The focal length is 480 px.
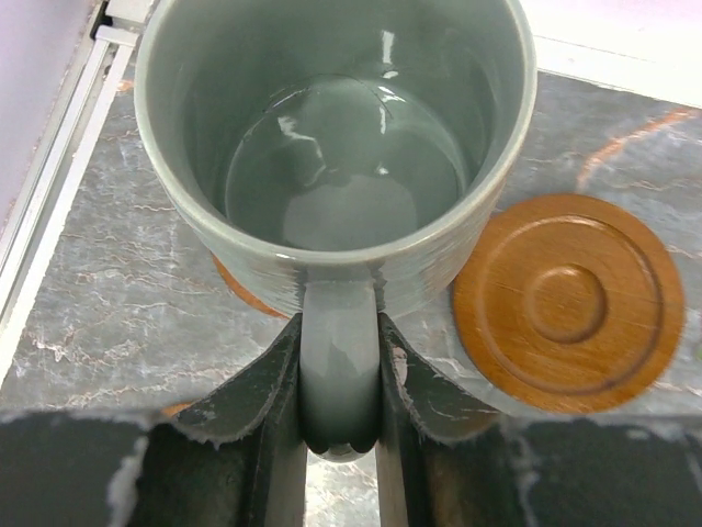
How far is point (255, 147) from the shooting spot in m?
0.18

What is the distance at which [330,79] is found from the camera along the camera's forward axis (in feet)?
0.57

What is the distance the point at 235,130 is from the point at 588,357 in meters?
0.19

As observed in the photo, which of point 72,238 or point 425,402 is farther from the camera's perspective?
point 72,238

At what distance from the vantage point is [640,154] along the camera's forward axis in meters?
0.25

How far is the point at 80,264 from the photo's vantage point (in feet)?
0.91

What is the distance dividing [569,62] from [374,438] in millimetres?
243

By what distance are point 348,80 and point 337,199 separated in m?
0.04

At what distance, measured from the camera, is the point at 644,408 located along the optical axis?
0.23 m

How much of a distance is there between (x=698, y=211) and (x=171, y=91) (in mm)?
256

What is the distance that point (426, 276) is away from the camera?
0.14m

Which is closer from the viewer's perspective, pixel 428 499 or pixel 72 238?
pixel 428 499

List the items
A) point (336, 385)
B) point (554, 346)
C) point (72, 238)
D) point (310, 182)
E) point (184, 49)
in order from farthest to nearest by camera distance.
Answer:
1. point (72, 238)
2. point (554, 346)
3. point (310, 182)
4. point (184, 49)
5. point (336, 385)

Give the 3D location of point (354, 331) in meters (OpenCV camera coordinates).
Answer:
(0.001, 0.016, 0.112)

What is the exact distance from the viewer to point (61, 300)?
0.905 ft

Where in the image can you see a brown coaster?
[239,290]

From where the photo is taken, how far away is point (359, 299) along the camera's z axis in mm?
117

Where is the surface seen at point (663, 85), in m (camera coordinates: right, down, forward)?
(0.168, -0.096, 0.255)

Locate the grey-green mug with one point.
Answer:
(335, 143)
